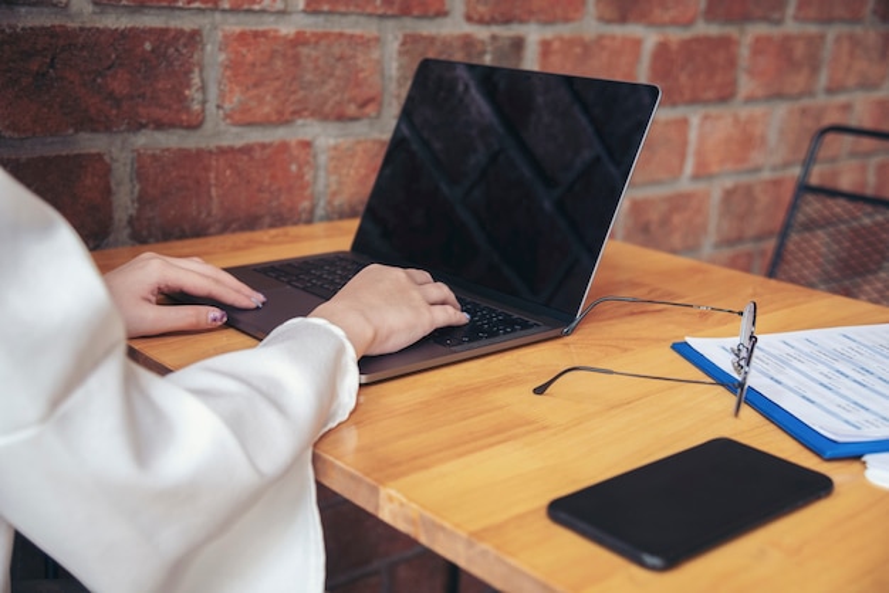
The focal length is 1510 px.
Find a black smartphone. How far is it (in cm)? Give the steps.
Position in the image: (689, 501)
Edges: (555, 521), (825, 475)
Size in the image = sqrt((825 - 555)^2 + (521 - 475)^2) = 274 px
Physical size: about 14.8 cm
Depth = focal length * physical size / size in the image = 1510 * 14.8 / 274 = 81.6 cm
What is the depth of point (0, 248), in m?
0.791
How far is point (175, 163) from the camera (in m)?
1.244
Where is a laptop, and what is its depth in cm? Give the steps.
Position in the image: (482, 209)
Edges: (256, 336), (652, 85)
Size in the image = sqrt((652 - 256)^2 + (336 - 85)^2) = 469 px
Physical size: about 35.0 cm
Depth = focal length * physical size / size in the image = 1510 * 35.0 / 469 = 112.7 cm
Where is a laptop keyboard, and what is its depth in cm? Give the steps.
Position in the image: (347, 270)
Edges: (256, 270), (534, 327)
Size in the image = sqrt((534 - 256)^2 + (327 - 270)^2) = 284 px
Physical size: about 20.8 cm
Depth = focal length * physical size / size in the image = 1510 * 20.8 / 284 = 110.6 cm
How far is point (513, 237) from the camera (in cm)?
112.7
